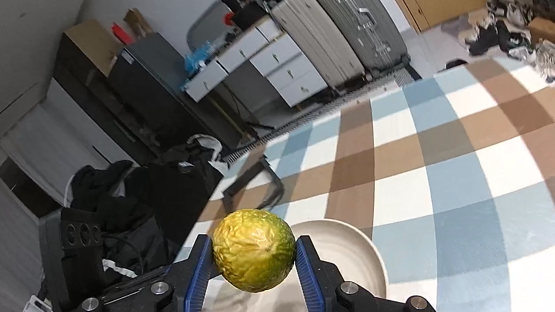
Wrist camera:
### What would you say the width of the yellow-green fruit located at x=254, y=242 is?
3.9 cm

